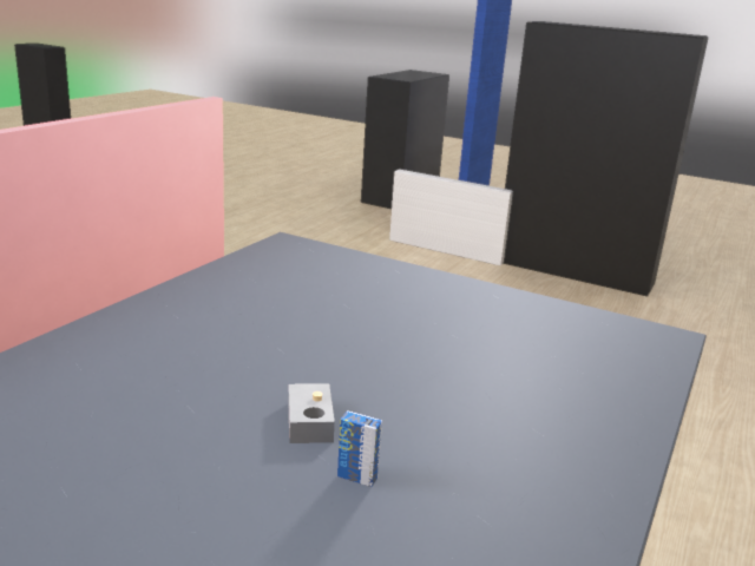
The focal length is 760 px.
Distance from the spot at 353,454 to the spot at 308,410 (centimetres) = 9.6
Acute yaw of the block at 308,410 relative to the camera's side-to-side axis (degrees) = 83
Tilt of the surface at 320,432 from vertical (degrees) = 0
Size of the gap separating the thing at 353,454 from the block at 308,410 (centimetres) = 4.3
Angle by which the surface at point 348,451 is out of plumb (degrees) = 0
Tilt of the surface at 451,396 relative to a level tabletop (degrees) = 0
